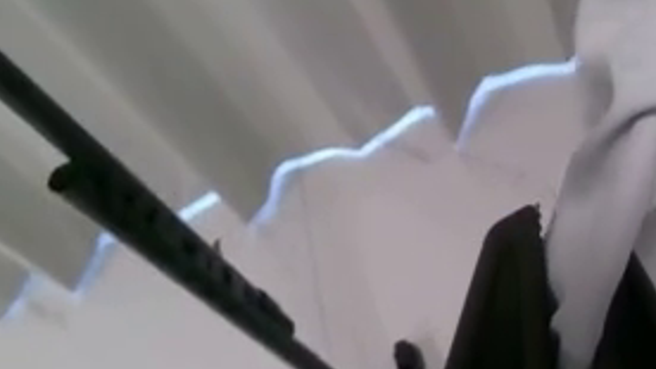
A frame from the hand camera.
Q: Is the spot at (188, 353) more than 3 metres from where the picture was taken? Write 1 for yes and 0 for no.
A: 0
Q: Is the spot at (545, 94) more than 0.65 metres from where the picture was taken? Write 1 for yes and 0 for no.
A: 1
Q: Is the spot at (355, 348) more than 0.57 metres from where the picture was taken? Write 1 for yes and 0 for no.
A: 1
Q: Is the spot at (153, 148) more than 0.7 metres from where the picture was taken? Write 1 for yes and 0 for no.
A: 1
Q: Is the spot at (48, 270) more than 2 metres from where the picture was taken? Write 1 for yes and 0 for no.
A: 0
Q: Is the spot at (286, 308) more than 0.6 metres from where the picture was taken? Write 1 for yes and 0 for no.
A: 1
